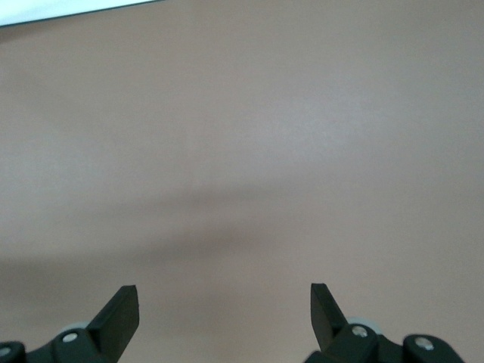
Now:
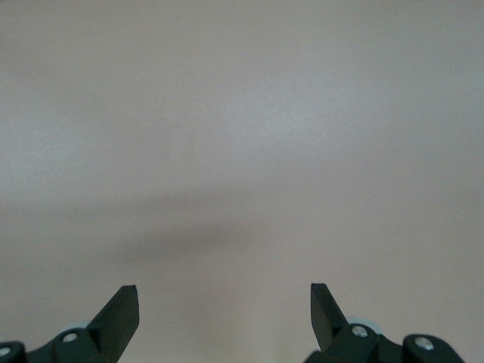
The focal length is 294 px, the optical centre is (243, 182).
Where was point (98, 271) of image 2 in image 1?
hidden
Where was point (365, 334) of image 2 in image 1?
on the gripper
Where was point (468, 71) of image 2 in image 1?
out of view
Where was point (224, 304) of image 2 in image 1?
[250, 350]
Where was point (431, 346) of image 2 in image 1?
on the gripper
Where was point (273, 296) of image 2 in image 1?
[304, 342]
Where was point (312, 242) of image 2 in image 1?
[347, 283]
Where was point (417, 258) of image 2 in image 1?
[473, 303]
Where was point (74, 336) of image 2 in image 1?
on the gripper
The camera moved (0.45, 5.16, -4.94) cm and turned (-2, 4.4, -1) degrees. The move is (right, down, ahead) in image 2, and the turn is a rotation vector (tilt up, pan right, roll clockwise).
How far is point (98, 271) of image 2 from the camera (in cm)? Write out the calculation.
In image 1: hidden, so can't triangulate
Estimated depth ≈ 66.4 cm
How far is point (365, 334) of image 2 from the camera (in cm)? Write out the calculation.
In image 1: it moves with the camera, so can't triangulate
Estimated depth ≈ 10.2 cm
